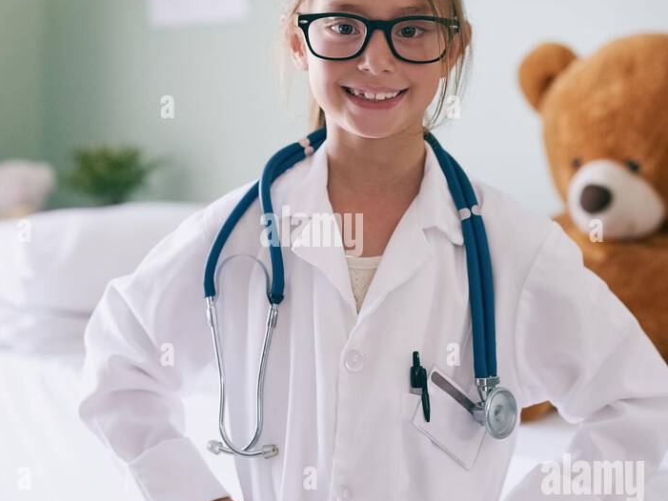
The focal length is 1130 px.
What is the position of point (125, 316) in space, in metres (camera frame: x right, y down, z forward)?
(-0.19, 0.06, 1.01)

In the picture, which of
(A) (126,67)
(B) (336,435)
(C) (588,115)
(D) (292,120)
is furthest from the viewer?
(A) (126,67)

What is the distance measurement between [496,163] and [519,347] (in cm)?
97

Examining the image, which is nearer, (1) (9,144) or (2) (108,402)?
(2) (108,402)

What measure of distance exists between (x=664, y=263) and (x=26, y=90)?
1.78 m

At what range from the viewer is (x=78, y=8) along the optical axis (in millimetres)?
2707

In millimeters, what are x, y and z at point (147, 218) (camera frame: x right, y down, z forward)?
(-311, -53, 1873)

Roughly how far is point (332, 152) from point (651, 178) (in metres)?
0.71

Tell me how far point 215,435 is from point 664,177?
709 millimetres

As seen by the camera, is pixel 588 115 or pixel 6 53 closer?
pixel 588 115

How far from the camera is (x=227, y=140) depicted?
7.66 ft

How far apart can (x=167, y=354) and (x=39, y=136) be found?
194cm

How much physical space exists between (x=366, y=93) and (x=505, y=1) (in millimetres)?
1016

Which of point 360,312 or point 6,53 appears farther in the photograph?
point 6,53

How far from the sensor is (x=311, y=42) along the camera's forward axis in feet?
3.02

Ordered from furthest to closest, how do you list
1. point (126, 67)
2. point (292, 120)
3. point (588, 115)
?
point (126, 67), point (292, 120), point (588, 115)

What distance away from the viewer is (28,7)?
2759 millimetres

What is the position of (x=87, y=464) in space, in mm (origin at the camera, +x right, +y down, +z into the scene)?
(-341, 295, 1544)

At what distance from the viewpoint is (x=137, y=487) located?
1.00 m

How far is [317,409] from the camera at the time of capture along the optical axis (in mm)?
917

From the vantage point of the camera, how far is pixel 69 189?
9.01 ft

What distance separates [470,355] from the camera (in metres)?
0.94

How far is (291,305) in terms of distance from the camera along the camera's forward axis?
3.09ft
